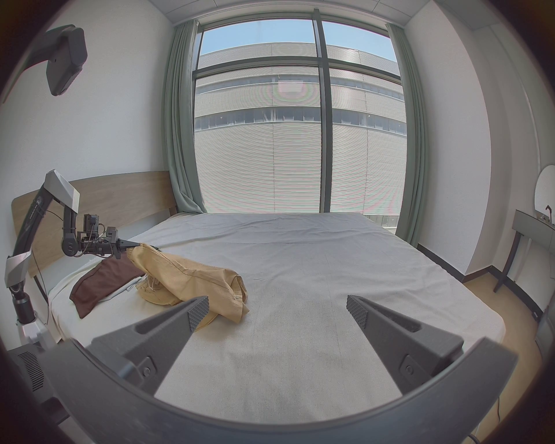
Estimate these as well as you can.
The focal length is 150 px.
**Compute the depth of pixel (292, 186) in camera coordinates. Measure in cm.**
152.7 centimetres

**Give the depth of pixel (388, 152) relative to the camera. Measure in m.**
1.269 metres

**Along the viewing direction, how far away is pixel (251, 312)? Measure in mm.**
386 millimetres

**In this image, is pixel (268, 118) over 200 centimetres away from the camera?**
no

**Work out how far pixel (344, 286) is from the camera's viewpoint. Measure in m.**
0.464 metres

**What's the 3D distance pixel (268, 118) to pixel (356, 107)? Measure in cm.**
91.8 centimetres

